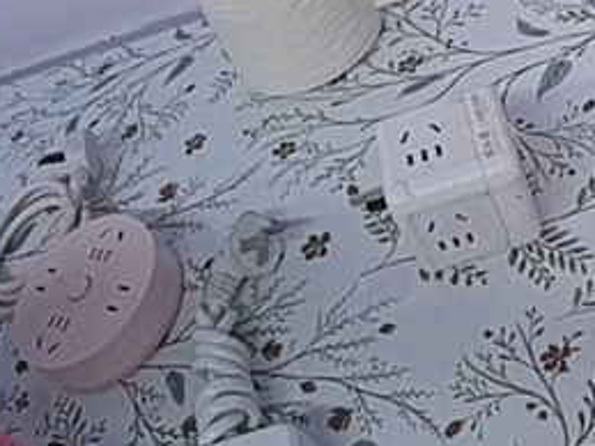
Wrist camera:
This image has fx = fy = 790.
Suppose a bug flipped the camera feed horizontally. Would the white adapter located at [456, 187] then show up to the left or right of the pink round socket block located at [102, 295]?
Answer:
left
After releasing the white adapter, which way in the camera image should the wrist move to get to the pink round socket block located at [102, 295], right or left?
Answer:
left
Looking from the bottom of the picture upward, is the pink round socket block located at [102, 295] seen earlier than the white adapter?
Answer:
yes
